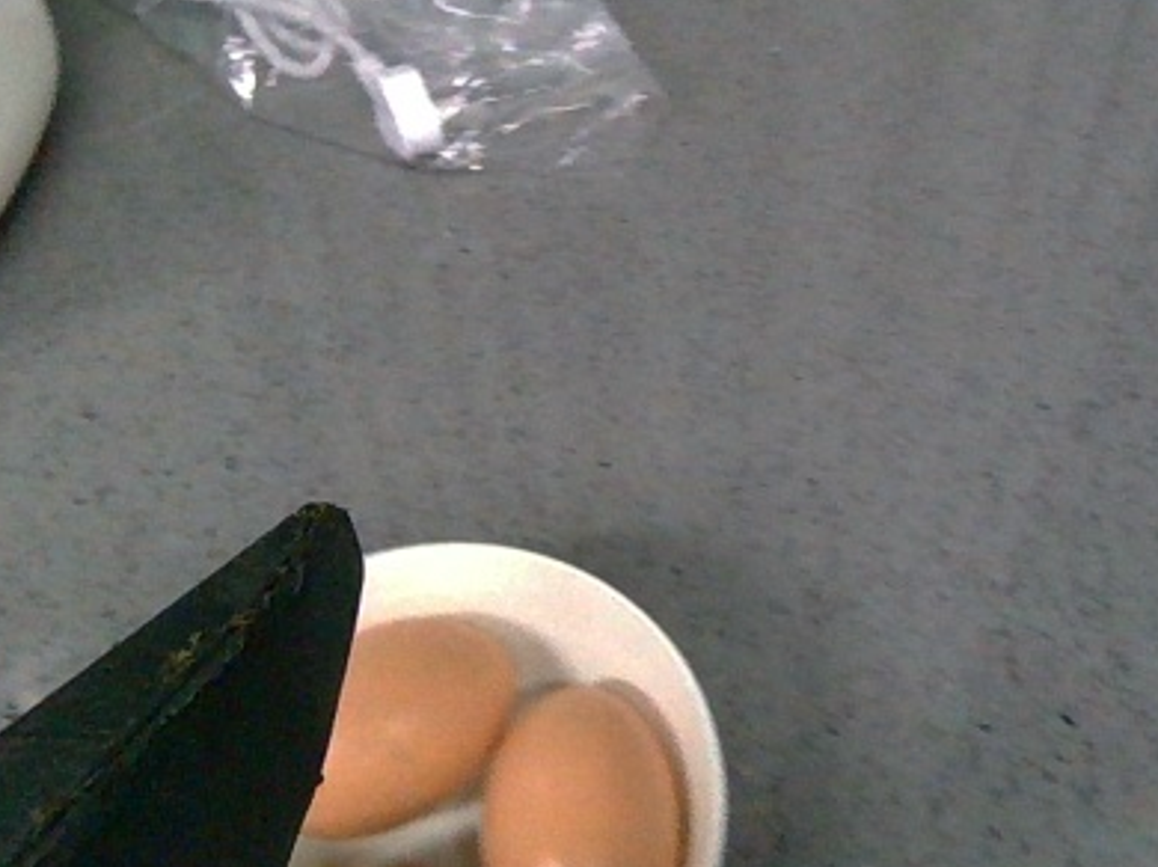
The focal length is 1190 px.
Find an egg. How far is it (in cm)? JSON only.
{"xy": [583, 812], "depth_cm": 23.1}
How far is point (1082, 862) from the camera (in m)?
0.269
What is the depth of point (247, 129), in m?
0.461
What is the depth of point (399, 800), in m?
0.243
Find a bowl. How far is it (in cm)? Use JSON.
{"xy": [571, 627], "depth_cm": 27.1}
